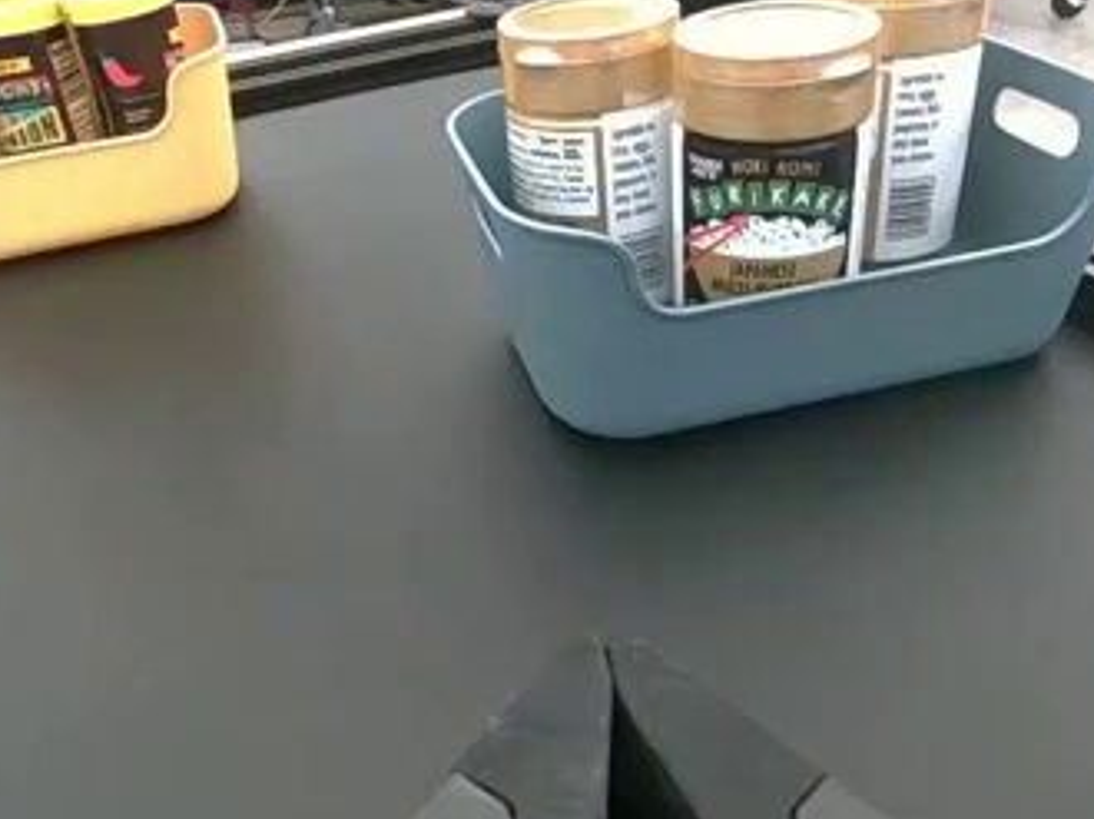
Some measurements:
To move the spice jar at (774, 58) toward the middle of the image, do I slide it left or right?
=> left
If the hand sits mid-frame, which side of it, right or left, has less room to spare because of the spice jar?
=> right
